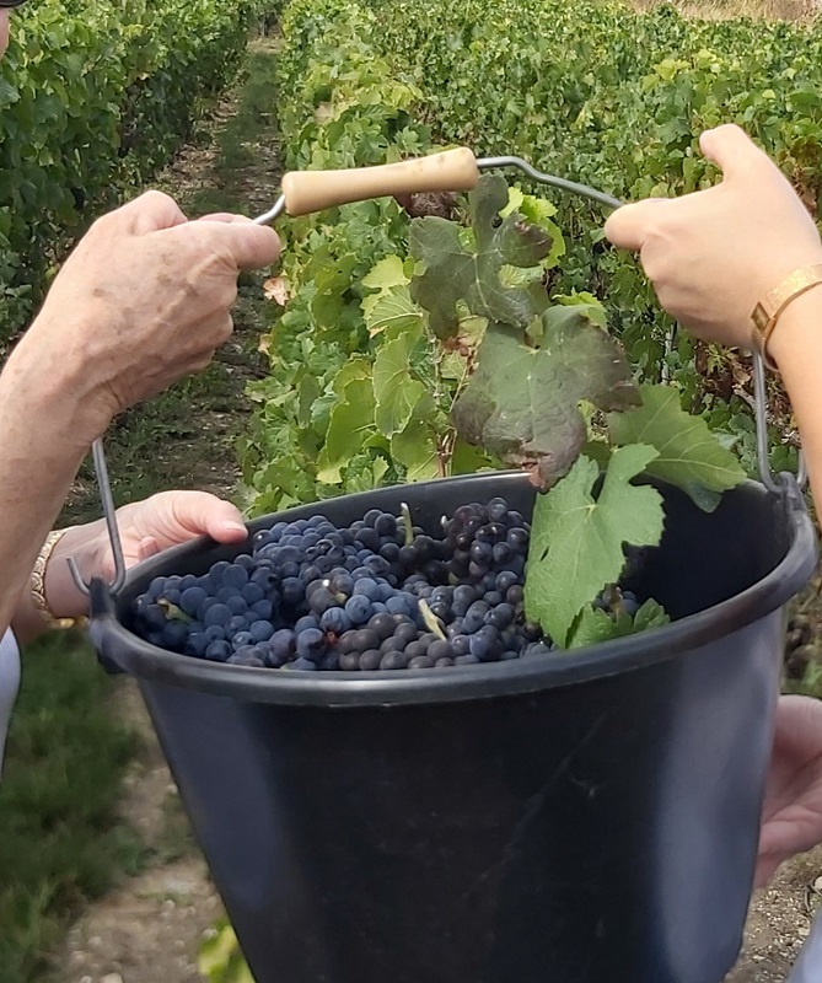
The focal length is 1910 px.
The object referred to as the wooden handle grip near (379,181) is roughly 9.2 cm long.
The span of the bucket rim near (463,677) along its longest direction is 29.4 cm.
